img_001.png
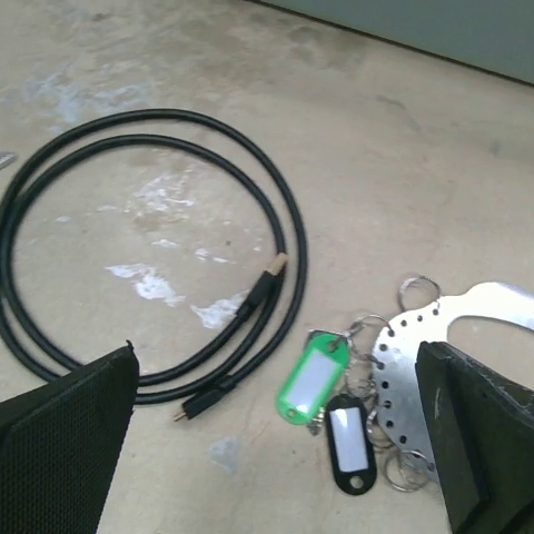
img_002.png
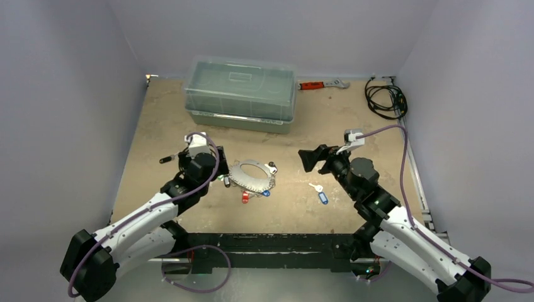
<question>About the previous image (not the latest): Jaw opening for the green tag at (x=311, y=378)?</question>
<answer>22 mm</answer>
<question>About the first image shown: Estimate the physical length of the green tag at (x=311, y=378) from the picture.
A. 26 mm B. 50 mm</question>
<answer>B</answer>
